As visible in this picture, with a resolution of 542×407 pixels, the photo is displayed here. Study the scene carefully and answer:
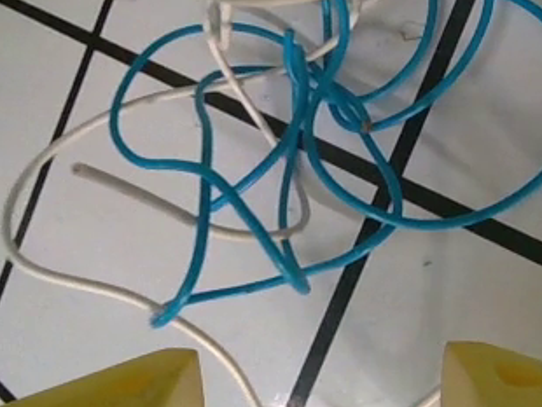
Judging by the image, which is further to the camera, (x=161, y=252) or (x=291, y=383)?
(x=161, y=252)

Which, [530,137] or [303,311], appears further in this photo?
[303,311]

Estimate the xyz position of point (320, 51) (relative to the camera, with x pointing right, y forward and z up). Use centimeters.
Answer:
(1.1, 14.7, 3.3)

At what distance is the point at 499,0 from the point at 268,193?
0.209 feet

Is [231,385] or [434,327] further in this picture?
[231,385]

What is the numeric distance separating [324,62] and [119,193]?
0.07 meters

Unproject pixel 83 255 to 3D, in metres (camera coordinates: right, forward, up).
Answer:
(-0.050, 0.188, -0.013)

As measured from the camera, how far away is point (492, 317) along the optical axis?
12.6cm

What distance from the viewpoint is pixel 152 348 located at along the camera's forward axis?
171 mm

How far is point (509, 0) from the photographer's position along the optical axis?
0.411 feet

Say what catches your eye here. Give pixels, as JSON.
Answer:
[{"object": "cables", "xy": [305, 77]}]

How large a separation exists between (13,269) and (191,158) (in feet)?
0.23

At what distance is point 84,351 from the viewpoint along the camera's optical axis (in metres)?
0.18

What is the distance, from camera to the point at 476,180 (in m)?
0.13

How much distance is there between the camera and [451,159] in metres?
0.13

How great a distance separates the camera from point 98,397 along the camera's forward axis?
0.08 metres

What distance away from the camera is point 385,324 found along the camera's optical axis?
0.451 ft

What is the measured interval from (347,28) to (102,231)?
0.09 meters
